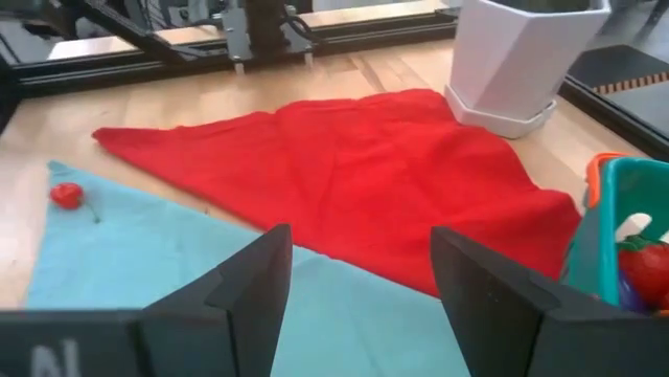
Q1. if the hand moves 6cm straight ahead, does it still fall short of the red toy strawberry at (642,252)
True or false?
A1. True.

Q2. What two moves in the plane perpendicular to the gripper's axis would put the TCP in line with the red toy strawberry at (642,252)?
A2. Shift 21.3cm to the right and 7.5cm down.

